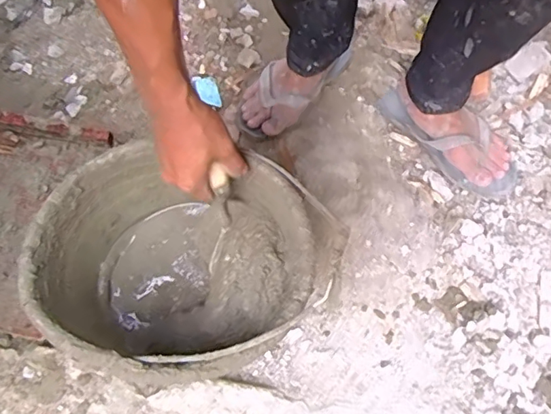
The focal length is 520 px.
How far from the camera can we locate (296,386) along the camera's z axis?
67.1 centimetres

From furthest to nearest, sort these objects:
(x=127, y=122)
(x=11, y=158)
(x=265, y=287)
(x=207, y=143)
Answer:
1. (x=127, y=122)
2. (x=11, y=158)
3. (x=265, y=287)
4. (x=207, y=143)

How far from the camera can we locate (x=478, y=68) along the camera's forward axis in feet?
2.36

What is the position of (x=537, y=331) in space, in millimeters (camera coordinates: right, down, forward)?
(342, 163, 679)

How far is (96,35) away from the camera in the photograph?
0.96 metres

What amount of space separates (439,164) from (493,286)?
8.52 inches

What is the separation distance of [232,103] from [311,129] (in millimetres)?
148

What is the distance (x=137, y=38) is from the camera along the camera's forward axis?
42.4cm

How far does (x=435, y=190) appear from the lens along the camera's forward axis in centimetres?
80.2

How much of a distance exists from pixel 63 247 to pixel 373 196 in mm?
435

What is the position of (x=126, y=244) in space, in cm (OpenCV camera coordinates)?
(-19.8, 5.0, 69.0)

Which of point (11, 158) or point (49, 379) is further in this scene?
point (11, 158)

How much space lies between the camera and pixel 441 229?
75.4 cm

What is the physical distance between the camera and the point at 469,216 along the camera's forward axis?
77.1 cm

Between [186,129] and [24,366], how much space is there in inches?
15.49

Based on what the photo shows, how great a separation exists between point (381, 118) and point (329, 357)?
1.389ft

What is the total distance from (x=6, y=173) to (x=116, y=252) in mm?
218

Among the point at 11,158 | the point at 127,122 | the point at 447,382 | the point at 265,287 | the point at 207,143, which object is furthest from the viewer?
the point at 127,122

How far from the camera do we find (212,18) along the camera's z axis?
3.152ft

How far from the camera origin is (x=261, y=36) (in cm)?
95.6

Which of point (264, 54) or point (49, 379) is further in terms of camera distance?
point (264, 54)

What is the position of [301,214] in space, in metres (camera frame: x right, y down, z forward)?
(0.029, 0.009, 0.572)

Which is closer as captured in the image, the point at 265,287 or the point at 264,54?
the point at 265,287
